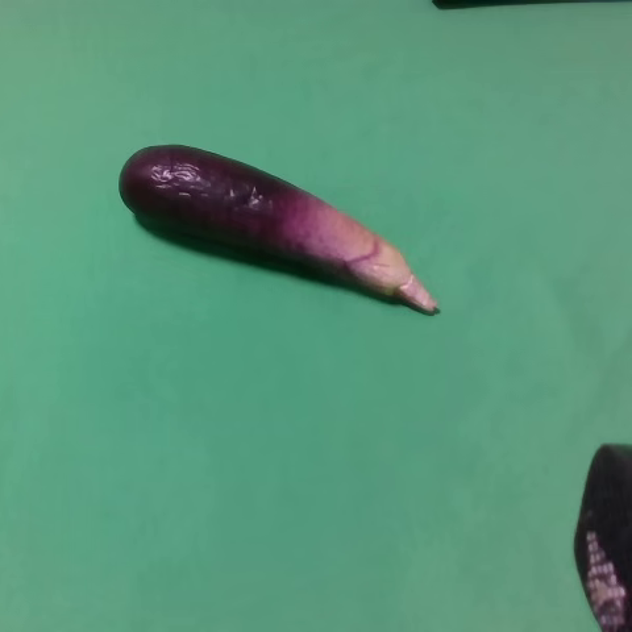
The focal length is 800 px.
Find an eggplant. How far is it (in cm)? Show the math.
Pixel: (263, 220)
Edge pixels: (120, 174), (403, 258)
Size in pixels = √((403 − 120)² + (258 − 174)²) = 295 px
Real size ≈ 15.3 cm
Distance = focal length × real size ÷ size in pixels = 800 × 15.3 ÷ 295 = 41.5 cm
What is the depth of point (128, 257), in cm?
44.2
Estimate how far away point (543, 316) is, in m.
0.41
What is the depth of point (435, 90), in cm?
50.0
